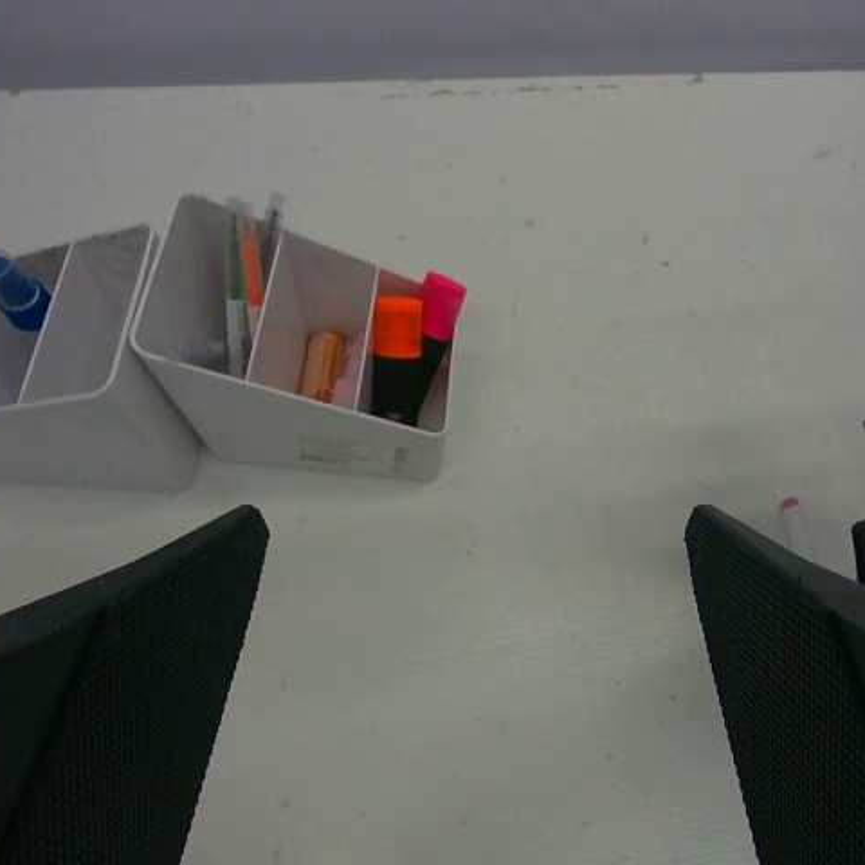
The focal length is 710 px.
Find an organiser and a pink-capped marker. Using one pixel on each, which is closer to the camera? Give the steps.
Organiser: at (253, 418), depth: about 36.9 cm
Pink-capped marker: at (793, 518), depth: about 45.8 cm
Comparison: 36.9 < 45.8
Closer: organiser
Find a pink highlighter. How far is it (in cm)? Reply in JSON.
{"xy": [442, 296], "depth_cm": 39.7}
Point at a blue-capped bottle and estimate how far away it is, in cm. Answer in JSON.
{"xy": [20, 296], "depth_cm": 33.6}
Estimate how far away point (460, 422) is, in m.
0.462
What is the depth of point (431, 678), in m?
0.396
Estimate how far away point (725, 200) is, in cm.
57.1
